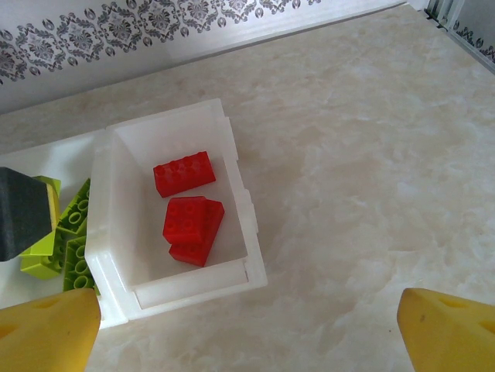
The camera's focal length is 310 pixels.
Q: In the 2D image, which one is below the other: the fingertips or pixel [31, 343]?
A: Pixel [31, 343] appears below the fingertips in the 2D image.
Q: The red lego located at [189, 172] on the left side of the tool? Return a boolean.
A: True
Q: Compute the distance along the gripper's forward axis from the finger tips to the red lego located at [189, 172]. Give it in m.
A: 0.240 metres more.
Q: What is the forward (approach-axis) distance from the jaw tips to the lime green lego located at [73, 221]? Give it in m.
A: The lime green lego located at [73, 221] is 0.206 metres ahead.
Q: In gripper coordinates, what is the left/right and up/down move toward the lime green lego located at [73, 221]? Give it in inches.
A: In the gripper frame, pointing the fingers straight at the lime green lego located at [73, 221] calls for a shift of 7.3 inches left and 3.8 inches down.
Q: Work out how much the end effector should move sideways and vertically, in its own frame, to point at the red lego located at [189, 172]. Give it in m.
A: The sideways and vertical offset from the gripper's axis to the red lego located at [189, 172] is 0.063 metres left and 0.056 metres down.
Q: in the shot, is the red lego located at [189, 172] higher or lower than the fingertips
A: In the shot, the red lego located at [189, 172] appears higher than the fingertips.
